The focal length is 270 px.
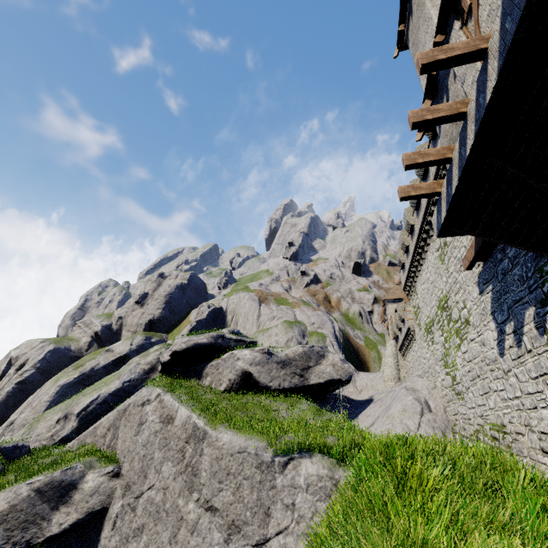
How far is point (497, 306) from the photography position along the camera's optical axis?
447 inches

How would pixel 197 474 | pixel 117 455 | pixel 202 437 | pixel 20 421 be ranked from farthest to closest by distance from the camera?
pixel 20 421, pixel 117 455, pixel 202 437, pixel 197 474

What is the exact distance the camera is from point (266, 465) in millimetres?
14594

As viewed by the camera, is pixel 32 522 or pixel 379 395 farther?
pixel 379 395

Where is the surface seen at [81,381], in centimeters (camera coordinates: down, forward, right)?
(1875, 4781, -3354)

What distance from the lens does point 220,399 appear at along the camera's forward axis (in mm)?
23016

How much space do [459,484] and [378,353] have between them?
48072 mm

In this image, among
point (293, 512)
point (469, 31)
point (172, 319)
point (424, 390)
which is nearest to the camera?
point (469, 31)

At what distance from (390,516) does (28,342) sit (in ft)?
228

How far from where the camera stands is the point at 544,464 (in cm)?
859

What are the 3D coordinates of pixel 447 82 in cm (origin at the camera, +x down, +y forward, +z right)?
(-760, 1088, 688)

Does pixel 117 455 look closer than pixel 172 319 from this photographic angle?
Yes

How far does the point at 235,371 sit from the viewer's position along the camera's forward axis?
24812mm

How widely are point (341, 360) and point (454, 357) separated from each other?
46.8ft

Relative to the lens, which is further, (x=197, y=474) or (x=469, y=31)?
(x=197, y=474)

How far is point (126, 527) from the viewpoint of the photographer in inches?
738

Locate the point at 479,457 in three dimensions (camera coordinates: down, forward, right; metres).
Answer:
(5.28, 7.87, 5.89)

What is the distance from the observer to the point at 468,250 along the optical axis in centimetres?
1198

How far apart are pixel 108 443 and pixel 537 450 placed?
28.8 meters

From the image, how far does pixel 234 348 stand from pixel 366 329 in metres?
39.5

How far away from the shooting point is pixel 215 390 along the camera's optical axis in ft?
81.4

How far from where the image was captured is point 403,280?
2877 centimetres

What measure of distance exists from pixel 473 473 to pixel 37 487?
27.1m
